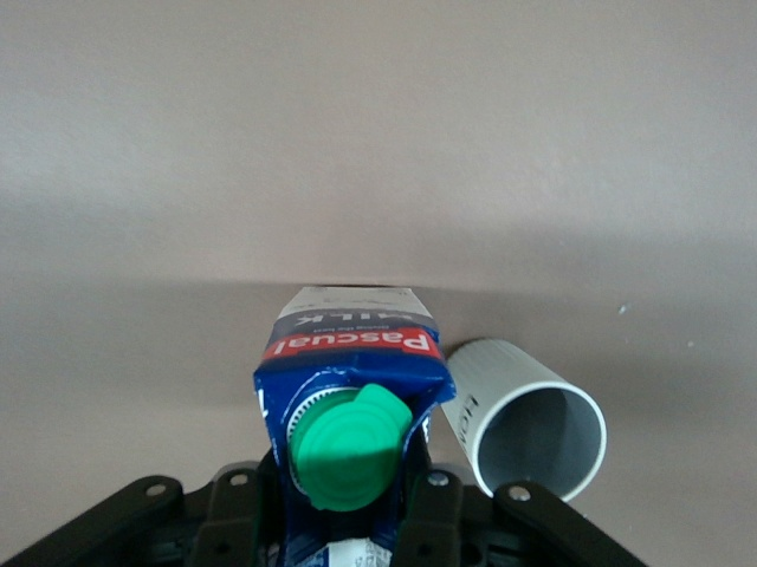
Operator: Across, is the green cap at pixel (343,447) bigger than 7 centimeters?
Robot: No
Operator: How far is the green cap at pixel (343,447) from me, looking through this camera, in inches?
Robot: Roughly 4.7 inches from the viewpoint.
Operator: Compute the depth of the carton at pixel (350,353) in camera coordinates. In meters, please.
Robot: I'd say 0.132 meters.
